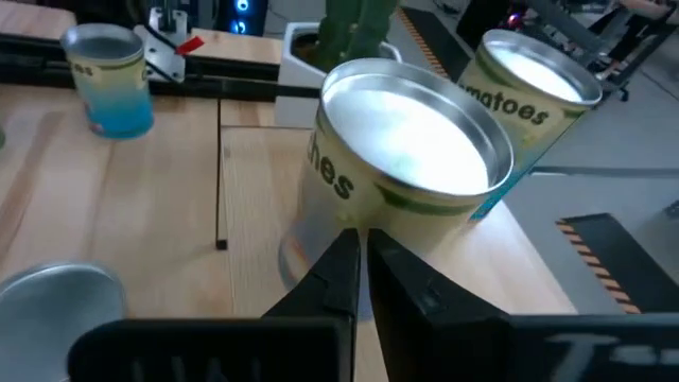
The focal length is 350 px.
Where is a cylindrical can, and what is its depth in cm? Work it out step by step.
Location: (102, 46)
Endpoints: (99, 24), (115, 137)
Apparent size = sqrt((115 - 99)**2 + (137 - 24)**2) = 114 px
Physical size ~ 11.3 cm
Depth = focal length * physical size / apparent size = 350 * 11.3 / 114 = 34.7 cm
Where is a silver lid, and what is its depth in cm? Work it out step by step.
Location: (414, 125)
Endpoints: (324, 82), (507, 173)
Apparent size = sqrt((507 - 324)**2 + (173 - 82)**2) = 204 px
Physical size ~ 7.6 cm
Depth = focal length * physical size / apparent size = 350 * 7.6 / 204 = 13.0 cm
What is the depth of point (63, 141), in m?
0.36
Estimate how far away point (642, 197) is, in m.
2.14
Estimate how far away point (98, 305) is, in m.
0.19
